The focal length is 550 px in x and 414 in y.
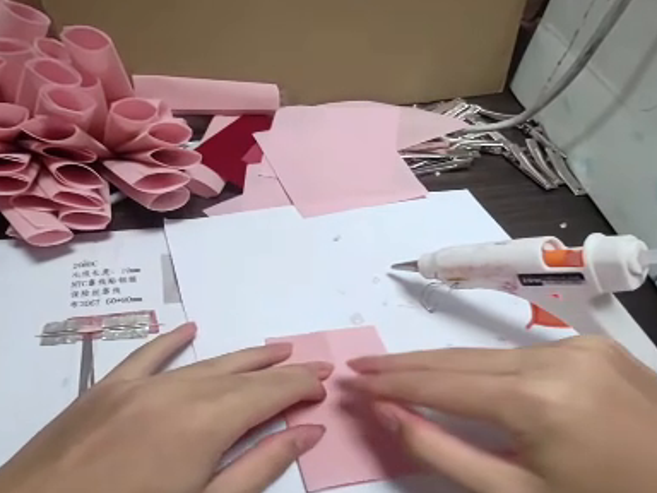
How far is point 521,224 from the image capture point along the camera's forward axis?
37.1 centimetres

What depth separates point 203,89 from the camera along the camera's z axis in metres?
0.403

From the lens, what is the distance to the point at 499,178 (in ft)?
1.355

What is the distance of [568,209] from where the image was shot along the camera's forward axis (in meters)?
0.389

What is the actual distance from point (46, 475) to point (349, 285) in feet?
0.633

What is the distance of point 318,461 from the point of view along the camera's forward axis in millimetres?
220

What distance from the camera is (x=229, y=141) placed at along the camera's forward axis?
0.397 m

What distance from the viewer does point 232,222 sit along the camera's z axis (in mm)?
349

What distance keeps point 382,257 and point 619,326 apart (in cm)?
13.6

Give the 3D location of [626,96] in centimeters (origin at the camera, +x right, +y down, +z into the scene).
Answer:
(18.6, -12.2, 36.8)

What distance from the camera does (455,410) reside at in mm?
177

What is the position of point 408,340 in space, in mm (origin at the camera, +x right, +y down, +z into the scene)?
(42, 66, 282)

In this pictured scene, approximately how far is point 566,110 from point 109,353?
39.1cm

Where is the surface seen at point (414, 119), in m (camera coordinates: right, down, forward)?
(0.063, -0.122, 0.426)

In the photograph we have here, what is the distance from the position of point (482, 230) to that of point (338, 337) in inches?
5.72

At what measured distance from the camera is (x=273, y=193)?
36.9 cm
